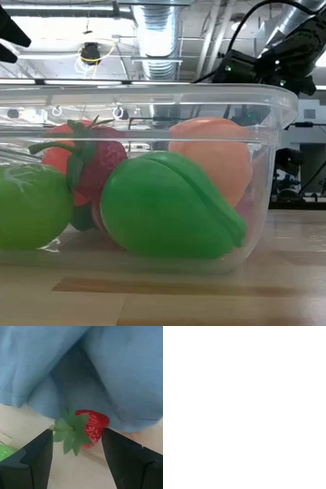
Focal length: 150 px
Prompt: how far away is the strawberry at (90, 429) from the camera in this shot
Response: Roughly 11.4 cm.

Prompt: Looking through the gripper camera, what's the vertical distance between the gripper's aim line and the strawberry at (90, 429)?
Response: Up 0.1 cm.

Prompt: how far left-right is the strawberry at (90, 429) relative to the hand
Response: Right 1.0 cm.

